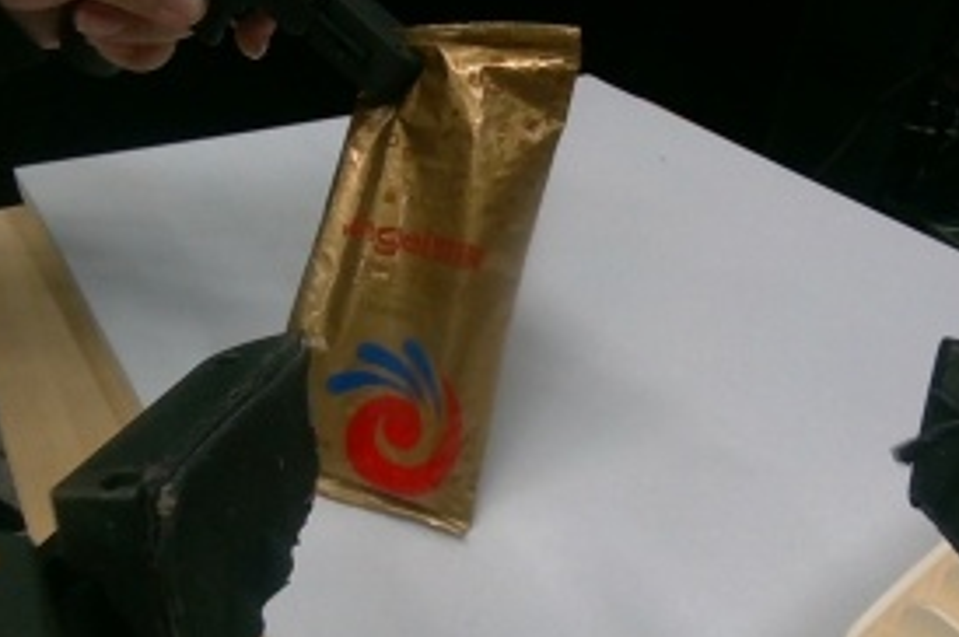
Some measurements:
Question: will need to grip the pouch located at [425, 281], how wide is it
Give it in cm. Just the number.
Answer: 8.0

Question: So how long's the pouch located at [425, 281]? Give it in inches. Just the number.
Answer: 7.4

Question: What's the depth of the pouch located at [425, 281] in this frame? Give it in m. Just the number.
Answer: 0.291

